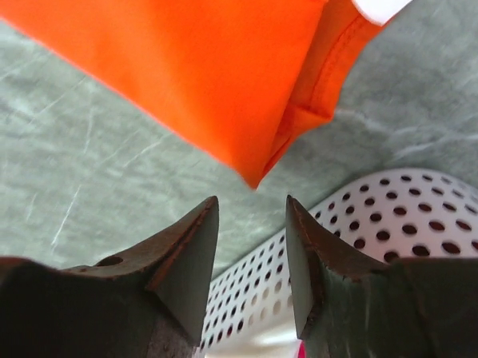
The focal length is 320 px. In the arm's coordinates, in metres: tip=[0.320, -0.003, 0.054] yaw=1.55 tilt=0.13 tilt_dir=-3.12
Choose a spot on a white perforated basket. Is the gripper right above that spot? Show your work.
White perforated basket: at (400, 230)
Where the gripper would land: (251, 193)
Offset right in the picture ≈ 0.069 m
Offset up in the picture ≈ -0.008 m
Picture right, in the arm's axes = (cos(yaw), sin(yaw)) = (cos(1.55), sin(1.55)) = (0.021, 1.000)
Picture up, in the arm's axes = (-sin(yaw), cos(yaw)) = (-1.000, 0.021)
Move = offset right × picture right + offset up × picture up = 0.069 × (0.021, 1.000) + (-0.008) × (-1.000, 0.021) = (0.009, 0.069) m
Goal = tip + move = (0.320, -0.003) + (0.009, 0.069) = (0.329, 0.066) m
Distance to move = √(0.009² + 0.069²) = 0.070 m
Lined up (within 0.02 m)? 0.070 ≥ 0.02, so no
